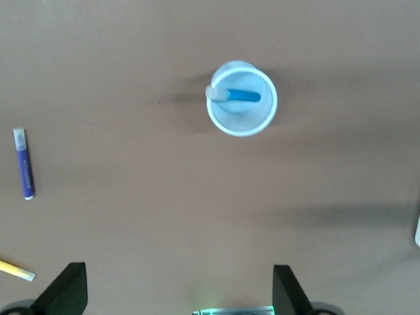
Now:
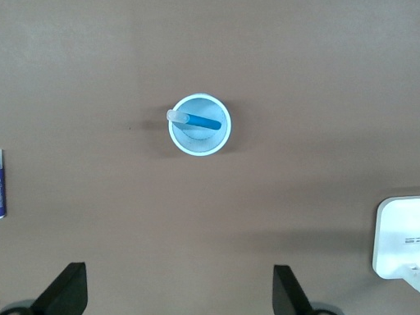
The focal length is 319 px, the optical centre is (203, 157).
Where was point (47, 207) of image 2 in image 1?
[77, 187]
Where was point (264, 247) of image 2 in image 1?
[302, 222]
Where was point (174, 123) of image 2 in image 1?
[212, 100]
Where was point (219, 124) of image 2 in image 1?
[258, 95]
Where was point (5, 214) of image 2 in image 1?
[34, 195]
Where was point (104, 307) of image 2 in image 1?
[139, 279]
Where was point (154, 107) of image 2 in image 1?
[186, 79]
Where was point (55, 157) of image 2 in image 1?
[80, 136]
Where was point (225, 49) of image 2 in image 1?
[266, 8]
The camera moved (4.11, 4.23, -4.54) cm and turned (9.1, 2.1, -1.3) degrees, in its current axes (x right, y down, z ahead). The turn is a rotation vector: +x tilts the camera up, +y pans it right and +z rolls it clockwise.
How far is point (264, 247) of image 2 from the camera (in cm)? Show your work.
In image 1: (302, 222)
Lens distortion: small
Without the rotation = (302, 222) rotated by (-9.1, -2.1, 1.3) degrees = (291, 278)
Shift in y = 278 - 247 = 31 px
Pixels from centre = 278 - 157 = 121 px
Depth = (focal length × move down - pixels from centre × move ahead) / shift = (319 × 4.23 - 121 × (-4.54)) / 31 = (1349.37 - (-549.34)) / 31 = 1898.71 / 31 = 61.2 cm
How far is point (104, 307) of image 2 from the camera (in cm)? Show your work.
In image 1: (139, 279)
Lens distortion: small
Without the rotation = (139, 279) rotated by (-9.1, -2.1, 1.3) degrees = (118, 341)
Shift in y = 341 - 307 = 34 px
Pixels from centre = 341 - 157 = 184 px
Depth = (focal length × move down - pixels from centre × move ahead) / shift = (319 × 4.23 - 184 × (-4.54)) / 34 = (1349.37 - (-835.36)) / 34 = 2184.73 / 34 = 64.3 cm
